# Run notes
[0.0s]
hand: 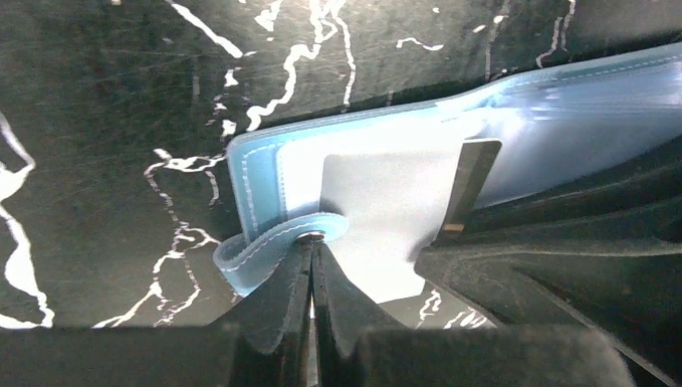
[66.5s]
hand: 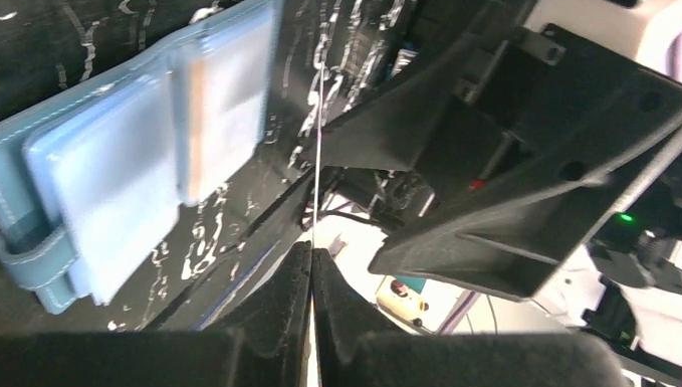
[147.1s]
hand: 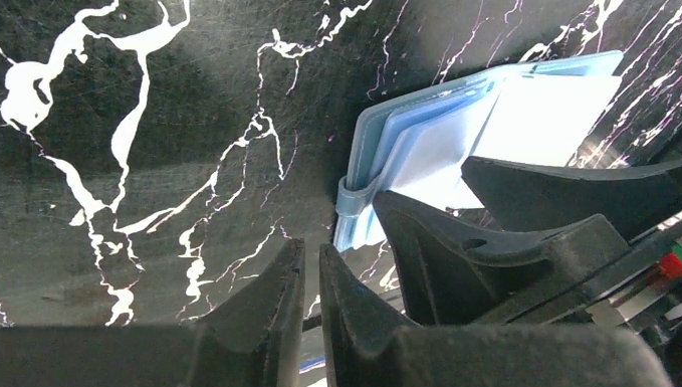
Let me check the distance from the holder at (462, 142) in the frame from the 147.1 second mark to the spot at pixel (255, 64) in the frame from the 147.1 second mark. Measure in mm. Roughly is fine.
approx. 129 mm
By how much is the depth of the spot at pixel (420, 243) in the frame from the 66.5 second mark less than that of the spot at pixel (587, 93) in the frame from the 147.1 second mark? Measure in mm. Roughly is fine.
89 mm
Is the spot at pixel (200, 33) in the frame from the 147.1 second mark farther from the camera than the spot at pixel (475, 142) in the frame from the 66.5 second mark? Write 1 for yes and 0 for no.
0
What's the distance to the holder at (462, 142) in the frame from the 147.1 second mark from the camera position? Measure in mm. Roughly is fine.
approx. 230 mm
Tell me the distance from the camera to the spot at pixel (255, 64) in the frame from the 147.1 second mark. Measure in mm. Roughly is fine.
approx. 139 mm
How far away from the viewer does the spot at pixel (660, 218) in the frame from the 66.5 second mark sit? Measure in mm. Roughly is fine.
approx. 254 mm
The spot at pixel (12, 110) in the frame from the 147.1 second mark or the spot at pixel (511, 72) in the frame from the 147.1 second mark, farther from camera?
the spot at pixel (511, 72) in the frame from the 147.1 second mark
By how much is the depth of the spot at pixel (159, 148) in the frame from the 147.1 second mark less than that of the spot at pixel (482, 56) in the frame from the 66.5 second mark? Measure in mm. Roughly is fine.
82 mm
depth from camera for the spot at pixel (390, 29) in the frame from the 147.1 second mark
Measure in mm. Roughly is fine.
approx. 160 mm
